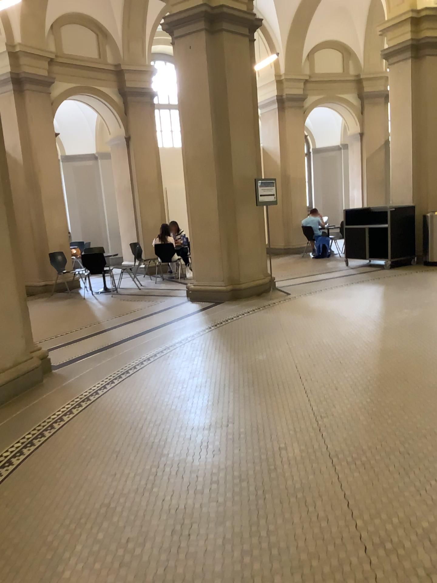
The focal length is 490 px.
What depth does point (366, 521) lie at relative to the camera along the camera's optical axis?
219 cm

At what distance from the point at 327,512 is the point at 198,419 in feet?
4.26

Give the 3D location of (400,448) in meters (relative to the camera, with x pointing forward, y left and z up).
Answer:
(2.79, -1.04, -0.91)

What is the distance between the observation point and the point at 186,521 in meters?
2.30

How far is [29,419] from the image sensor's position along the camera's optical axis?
3.62m

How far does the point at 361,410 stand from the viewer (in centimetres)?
333

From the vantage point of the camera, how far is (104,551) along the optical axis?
2.13m

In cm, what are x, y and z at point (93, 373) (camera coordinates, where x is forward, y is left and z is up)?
(451, 117, -78)

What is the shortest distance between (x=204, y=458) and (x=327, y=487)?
747 millimetres

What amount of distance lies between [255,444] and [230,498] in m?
0.57

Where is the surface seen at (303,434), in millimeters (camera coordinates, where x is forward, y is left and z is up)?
(3043, -521, -907)

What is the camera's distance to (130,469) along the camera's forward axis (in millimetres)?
2797

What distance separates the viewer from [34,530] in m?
2.31

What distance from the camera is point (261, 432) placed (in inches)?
123

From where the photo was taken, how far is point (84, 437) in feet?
10.6

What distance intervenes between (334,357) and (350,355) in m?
0.16

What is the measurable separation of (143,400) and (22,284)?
5.63 feet
